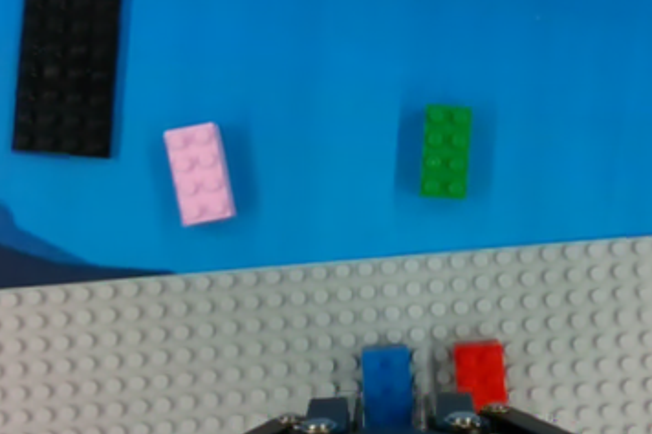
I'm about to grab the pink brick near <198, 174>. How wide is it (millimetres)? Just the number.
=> 19
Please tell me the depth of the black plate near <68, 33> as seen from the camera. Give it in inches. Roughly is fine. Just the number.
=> 11
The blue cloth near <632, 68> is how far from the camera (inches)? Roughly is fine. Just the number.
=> 11
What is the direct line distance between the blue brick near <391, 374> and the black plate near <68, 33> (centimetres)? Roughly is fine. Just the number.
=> 16
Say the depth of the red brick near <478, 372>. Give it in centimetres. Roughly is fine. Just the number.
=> 28
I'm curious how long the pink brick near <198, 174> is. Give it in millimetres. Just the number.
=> 32
